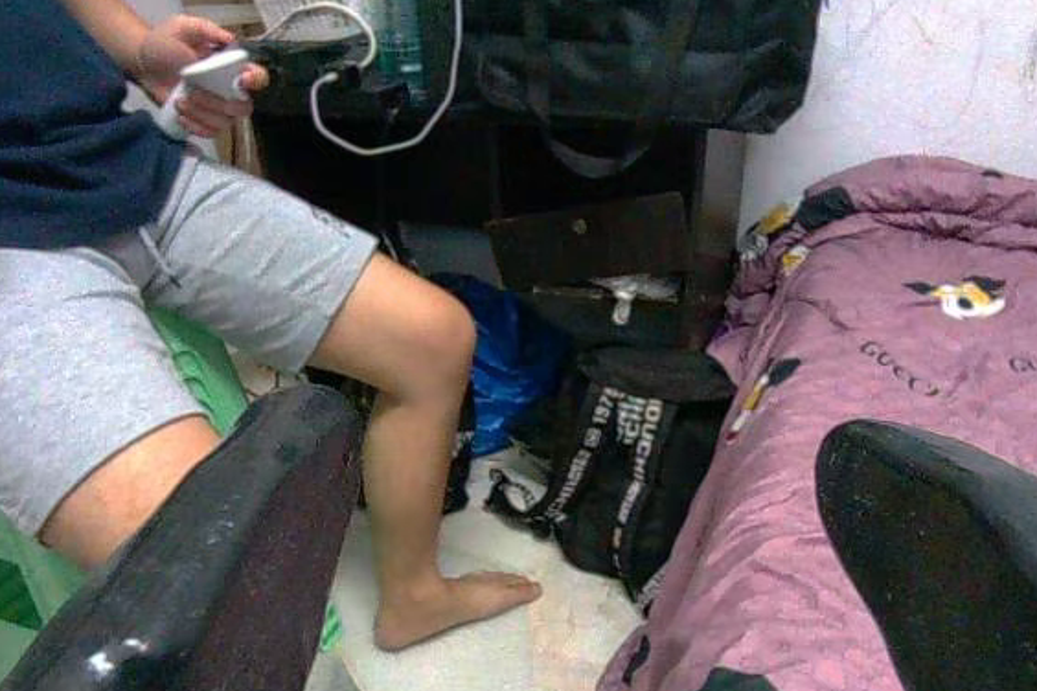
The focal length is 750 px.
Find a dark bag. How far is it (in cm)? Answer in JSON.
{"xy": [640, 418], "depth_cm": 109.0}
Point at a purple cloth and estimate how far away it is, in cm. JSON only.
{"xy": [1032, 385], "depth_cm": 81.1}
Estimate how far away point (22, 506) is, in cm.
53.8
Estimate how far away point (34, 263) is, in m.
0.61
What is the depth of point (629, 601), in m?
1.14
